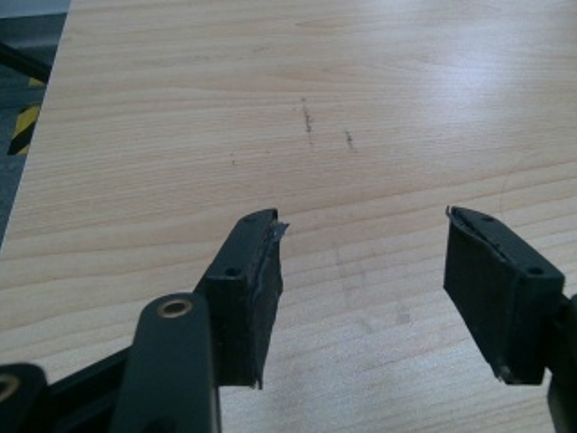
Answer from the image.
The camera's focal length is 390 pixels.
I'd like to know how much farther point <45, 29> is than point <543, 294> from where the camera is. Around 118.7 cm deeper.
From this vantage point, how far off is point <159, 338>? About 6.4 cm from the camera.
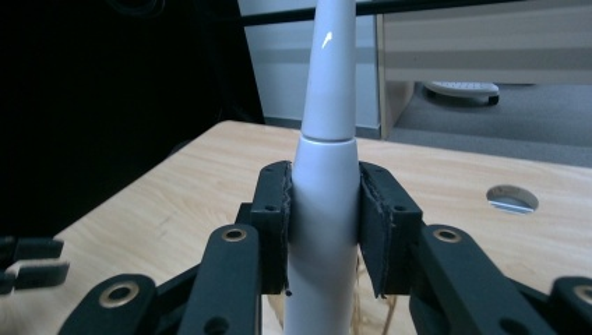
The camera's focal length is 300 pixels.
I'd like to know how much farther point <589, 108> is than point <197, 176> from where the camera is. Around 89.8 cm deeper.
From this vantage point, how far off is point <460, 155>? About 42.8 cm from the camera.
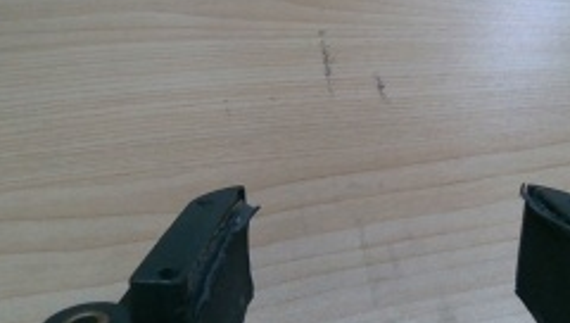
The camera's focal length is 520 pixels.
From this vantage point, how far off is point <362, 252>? About 16.9 cm from the camera.
